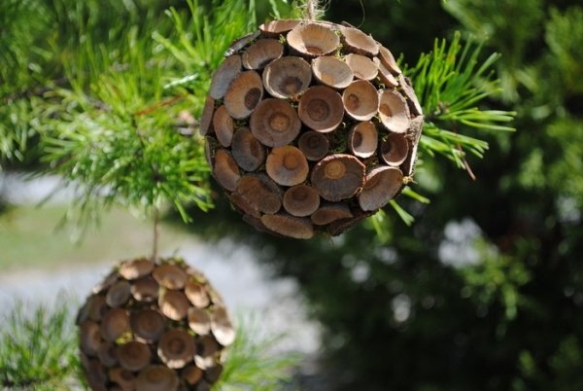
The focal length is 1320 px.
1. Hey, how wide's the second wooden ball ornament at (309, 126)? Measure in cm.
10.0
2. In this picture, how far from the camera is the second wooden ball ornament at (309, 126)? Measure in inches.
23.0
